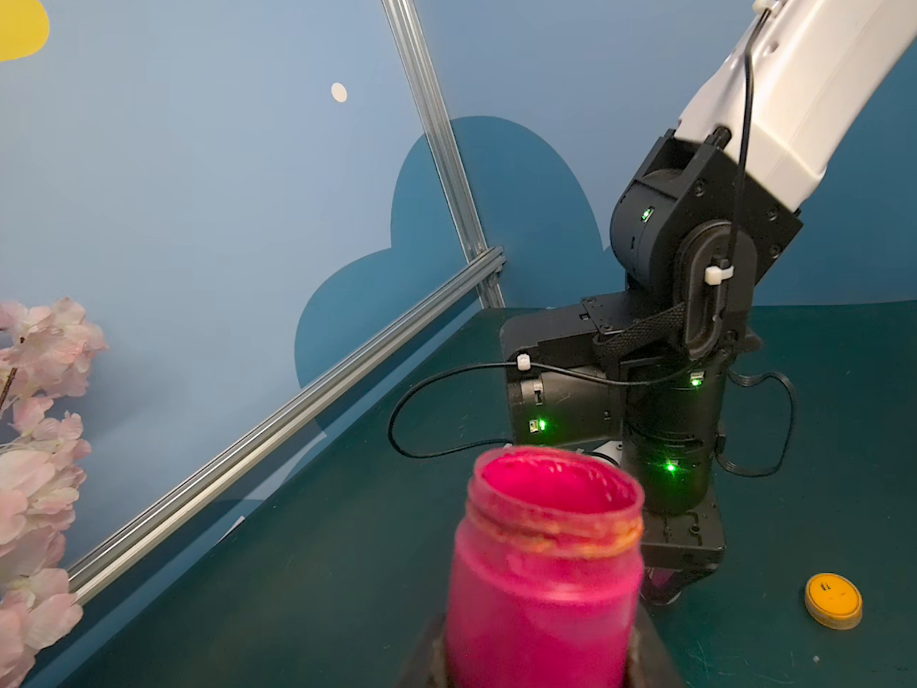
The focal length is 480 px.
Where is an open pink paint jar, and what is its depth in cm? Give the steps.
Pixel: (546, 585)
Endpoints: (451, 572), (636, 606)
Size in pixels = sqrt((636 - 451)**2 + (606 - 572)**2) = 188 px
Physical size ~ 2.8 cm
Depth = focal length * physical size / size in pixels = 480 * 2.8 / 188 = 7.1 cm
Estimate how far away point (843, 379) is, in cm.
50.4
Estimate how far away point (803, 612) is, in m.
0.332
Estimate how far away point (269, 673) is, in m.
0.391
